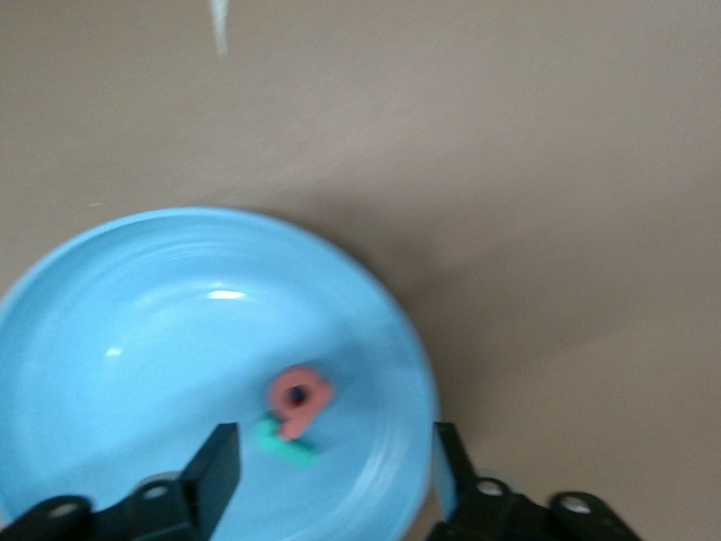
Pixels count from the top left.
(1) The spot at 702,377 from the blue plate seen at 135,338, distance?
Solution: I'd say 282 mm.
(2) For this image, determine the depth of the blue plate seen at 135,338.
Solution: 203 mm.
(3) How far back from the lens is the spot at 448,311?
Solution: Approximately 211 mm.
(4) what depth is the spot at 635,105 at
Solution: The camera is 198 mm from the spot at 635,105.
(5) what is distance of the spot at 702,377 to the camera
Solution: Maybe 222 mm.
